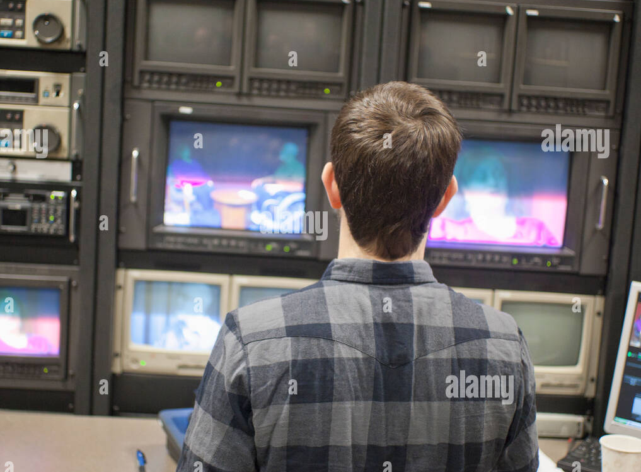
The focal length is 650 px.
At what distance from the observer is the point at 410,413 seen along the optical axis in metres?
0.78

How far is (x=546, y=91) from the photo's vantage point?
191 cm

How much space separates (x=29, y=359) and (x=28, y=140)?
63cm

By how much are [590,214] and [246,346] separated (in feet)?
4.82

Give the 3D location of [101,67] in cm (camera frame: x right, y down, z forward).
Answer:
(-61, -47, 182)

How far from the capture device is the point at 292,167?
192 centimetres

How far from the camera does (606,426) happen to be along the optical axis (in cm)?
173

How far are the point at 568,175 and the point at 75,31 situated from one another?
148 centimetres

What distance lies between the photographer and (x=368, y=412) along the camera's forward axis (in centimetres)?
78

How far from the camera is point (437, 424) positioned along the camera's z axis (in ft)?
2.61

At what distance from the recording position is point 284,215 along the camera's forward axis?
1.92 meters

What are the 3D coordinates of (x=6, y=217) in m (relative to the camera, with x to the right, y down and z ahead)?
(-0.90, -0.05, 1.84)

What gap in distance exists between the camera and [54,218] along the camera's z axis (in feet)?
6.05

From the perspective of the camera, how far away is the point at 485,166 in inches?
77.5

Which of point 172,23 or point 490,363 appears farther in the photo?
point 172,23

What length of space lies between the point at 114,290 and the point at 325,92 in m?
0.84

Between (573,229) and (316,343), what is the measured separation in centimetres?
141

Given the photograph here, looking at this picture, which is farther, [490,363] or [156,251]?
[156,251]

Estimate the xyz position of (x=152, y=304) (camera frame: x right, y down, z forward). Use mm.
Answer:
(-500, 204, 1921)

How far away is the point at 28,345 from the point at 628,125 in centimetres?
184

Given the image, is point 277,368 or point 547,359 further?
point 547,359
